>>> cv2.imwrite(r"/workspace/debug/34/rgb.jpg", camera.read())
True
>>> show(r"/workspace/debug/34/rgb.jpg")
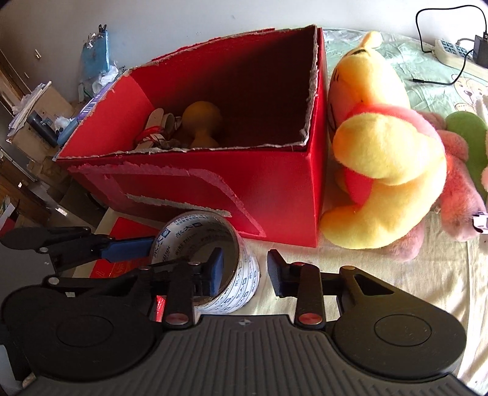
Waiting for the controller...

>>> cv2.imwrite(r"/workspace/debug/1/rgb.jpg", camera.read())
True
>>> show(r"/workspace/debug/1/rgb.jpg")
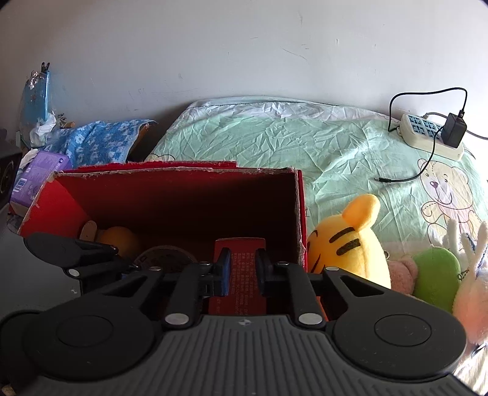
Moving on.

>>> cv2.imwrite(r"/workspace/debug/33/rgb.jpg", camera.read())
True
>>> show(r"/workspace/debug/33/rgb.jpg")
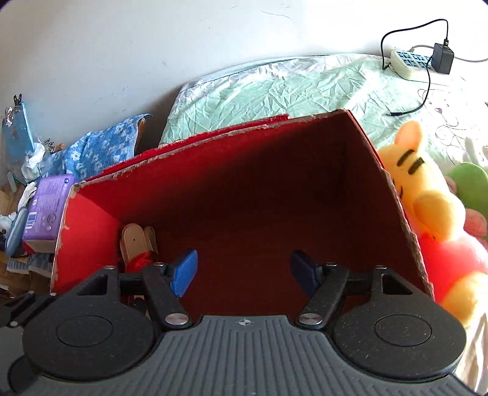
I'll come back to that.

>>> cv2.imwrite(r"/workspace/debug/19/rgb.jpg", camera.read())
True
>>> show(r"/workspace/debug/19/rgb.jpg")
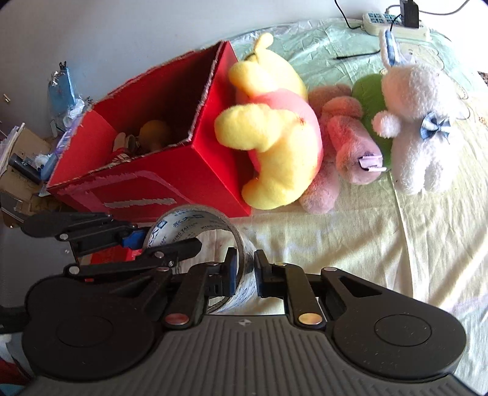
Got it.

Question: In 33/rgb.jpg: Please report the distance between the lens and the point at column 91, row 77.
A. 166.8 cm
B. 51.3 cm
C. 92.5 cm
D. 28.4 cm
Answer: B

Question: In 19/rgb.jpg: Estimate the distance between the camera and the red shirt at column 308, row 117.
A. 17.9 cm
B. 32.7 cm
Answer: A

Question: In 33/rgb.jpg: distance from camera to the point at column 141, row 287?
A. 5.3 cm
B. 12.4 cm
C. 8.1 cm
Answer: C

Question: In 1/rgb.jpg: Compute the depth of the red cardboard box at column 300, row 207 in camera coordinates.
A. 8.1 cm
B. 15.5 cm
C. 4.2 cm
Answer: B

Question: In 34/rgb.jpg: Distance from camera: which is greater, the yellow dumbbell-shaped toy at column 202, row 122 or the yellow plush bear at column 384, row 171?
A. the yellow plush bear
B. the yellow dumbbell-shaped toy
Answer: B

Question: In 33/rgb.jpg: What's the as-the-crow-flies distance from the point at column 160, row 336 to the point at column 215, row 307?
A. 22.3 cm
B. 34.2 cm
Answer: A

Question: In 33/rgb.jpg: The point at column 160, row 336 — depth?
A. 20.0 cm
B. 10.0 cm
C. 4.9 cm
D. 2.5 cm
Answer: C

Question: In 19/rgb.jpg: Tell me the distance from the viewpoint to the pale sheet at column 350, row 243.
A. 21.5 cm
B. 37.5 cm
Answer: A

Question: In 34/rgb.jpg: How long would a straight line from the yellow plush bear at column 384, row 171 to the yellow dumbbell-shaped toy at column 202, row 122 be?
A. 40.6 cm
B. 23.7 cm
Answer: B

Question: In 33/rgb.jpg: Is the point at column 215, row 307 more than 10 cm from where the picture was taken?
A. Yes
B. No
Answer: A

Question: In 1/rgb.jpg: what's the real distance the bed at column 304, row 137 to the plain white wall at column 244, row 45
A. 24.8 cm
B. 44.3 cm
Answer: A

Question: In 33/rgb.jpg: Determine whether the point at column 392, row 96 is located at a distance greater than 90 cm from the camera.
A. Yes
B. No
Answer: B

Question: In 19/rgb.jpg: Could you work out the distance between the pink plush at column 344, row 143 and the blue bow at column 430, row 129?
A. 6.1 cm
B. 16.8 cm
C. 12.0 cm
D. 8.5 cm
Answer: D

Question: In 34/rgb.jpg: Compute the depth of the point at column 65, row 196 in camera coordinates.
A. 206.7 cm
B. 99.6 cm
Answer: B

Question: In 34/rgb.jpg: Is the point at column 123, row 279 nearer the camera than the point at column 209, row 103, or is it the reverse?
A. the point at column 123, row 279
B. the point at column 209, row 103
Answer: A

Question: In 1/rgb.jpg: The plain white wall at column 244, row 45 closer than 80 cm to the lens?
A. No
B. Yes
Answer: B

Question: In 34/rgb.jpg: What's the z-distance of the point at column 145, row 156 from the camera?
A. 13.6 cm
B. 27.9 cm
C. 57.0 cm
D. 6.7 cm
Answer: A

